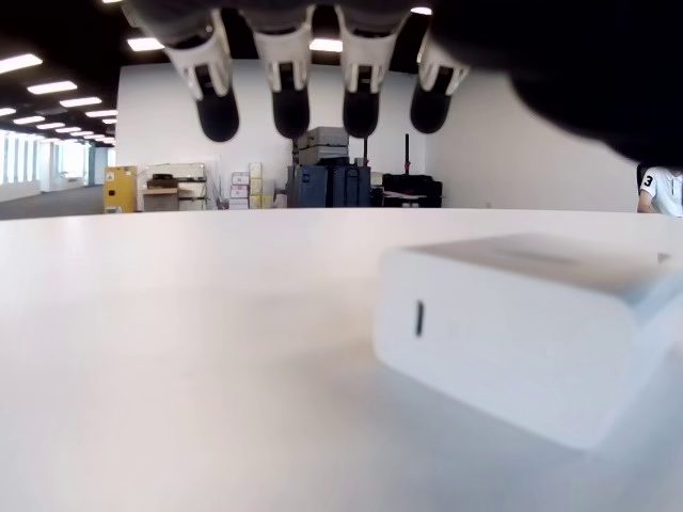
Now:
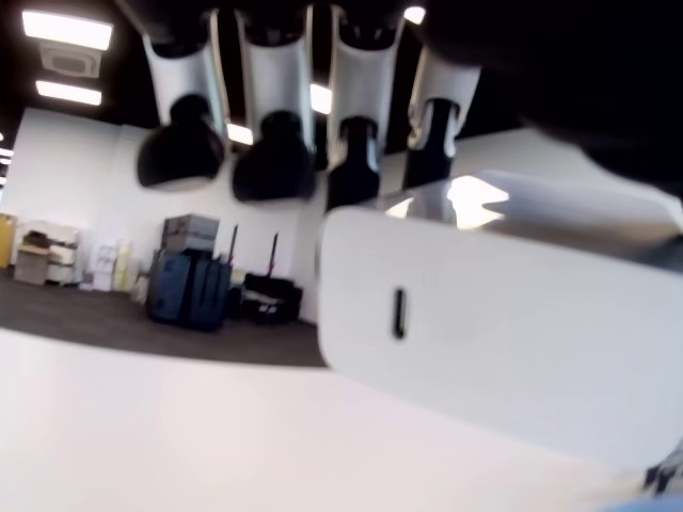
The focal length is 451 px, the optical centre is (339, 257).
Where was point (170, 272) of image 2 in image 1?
[308, 183]
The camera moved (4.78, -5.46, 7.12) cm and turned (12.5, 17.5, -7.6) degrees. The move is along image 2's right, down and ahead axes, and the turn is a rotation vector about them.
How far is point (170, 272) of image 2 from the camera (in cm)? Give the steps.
Same point in image 1: (308, 183)
Lens distortion: too large to triangulate
Estimated depth ~ 451.8 cm
